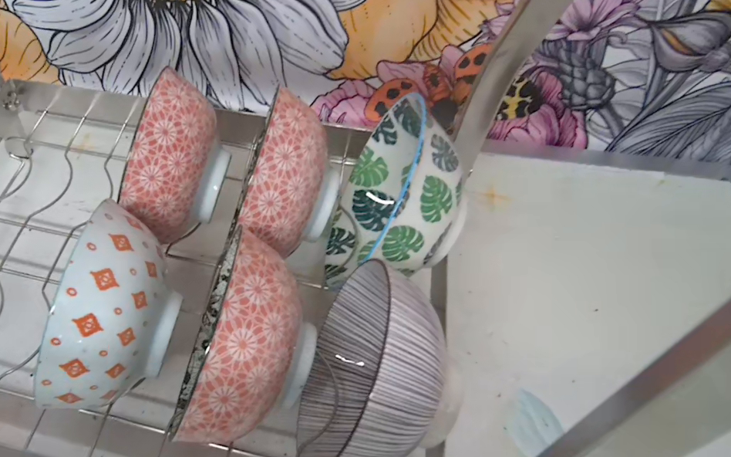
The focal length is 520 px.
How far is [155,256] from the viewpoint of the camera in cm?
25.8

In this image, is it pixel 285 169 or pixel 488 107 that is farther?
pixel 488 107

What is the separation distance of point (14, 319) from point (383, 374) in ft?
0.96

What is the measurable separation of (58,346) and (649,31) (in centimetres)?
50.9

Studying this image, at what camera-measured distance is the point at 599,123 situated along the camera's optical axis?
0.58 meters

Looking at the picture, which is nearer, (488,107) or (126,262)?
(126,262)

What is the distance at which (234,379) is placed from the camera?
223 mm

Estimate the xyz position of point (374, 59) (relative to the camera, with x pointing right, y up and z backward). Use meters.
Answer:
(0.000, 0.141, -0.529)

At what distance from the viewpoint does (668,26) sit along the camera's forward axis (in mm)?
524

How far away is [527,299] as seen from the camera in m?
0.44

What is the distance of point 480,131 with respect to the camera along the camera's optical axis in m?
0.40

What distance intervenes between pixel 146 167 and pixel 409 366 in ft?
0.61

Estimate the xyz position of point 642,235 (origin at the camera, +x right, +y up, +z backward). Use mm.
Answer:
(213, -12, -505)

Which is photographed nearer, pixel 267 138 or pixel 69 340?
pixel 69 340

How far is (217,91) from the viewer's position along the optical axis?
0.55 metres

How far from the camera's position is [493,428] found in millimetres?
365

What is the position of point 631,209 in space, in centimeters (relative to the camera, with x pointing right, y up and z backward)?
(21.1, 0.8, -52.5)

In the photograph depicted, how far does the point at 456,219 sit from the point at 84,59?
0.42m

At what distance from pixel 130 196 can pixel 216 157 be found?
0.06 meters

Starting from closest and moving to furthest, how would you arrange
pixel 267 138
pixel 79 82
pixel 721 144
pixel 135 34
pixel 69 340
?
pixel 69 340 < pixel 267 138 < pixel 135 34 < pixel 79 82 < pixel 721 144

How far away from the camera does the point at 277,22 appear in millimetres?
498

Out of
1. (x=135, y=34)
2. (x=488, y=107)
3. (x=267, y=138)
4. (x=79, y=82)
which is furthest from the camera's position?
(x=79, y=82)

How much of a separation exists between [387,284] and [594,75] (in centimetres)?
37.3
